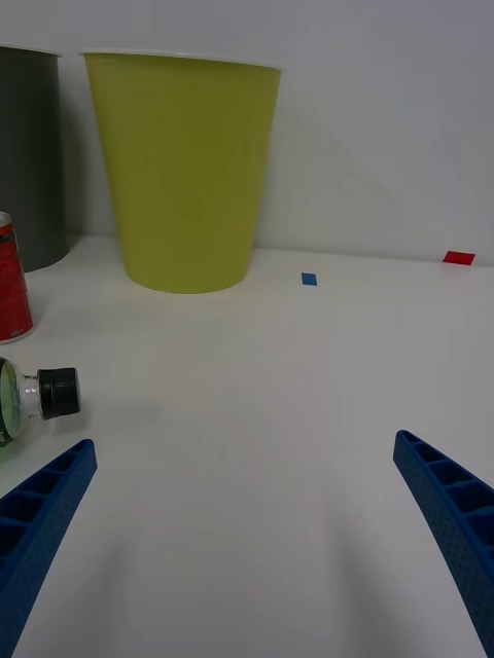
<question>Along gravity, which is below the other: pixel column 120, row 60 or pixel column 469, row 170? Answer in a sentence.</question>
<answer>It's pixel column 469, row 170.</answer>
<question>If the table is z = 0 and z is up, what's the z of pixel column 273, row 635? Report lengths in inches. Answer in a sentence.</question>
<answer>It's 0.0 inches up.</answer>
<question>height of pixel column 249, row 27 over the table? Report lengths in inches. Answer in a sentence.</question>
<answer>It's 10.7 inches up.</answer>
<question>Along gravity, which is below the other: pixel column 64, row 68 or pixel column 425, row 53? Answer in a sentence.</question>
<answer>It's pixel column 64, row 68.</answer>
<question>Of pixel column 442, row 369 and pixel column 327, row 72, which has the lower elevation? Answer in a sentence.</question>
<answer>Pixel column 442, row 369 is lower.</answer>
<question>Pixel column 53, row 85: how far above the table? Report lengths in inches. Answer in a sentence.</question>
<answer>Its height is 7.7 inches.</answer>
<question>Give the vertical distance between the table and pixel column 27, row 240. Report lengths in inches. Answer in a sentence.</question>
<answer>Its height is 1.5 inches.</answer>
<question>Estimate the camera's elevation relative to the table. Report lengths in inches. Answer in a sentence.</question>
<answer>It's 8.2 inches up.</answer>
